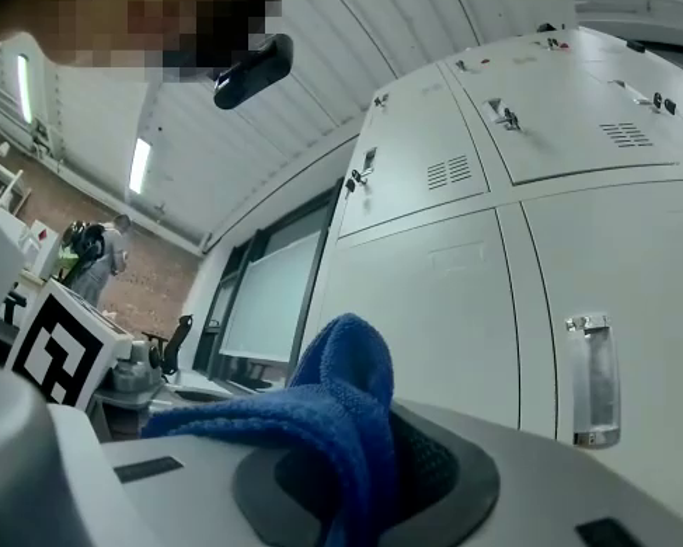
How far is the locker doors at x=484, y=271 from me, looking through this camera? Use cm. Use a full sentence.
The locker doors at x=484, y=271 is at a depth of 19.0 cm.
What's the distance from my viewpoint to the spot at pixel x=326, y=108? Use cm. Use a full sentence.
The spot at pixel x=326, y=108 lies at roughly 182.0 cm from the camera.
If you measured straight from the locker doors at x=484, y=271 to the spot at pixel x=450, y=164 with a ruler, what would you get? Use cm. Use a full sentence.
As the crow flies, the locker doors at x=484, y=271 to the spot at pixel x=450, y=164 is 20.2 cm.
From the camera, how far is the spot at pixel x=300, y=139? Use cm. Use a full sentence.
The estimated depth of the spot at pixel x=300, y=139 from the camera is 213.9 cm.
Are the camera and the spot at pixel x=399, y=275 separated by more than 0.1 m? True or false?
True.
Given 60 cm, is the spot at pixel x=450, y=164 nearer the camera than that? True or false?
True.
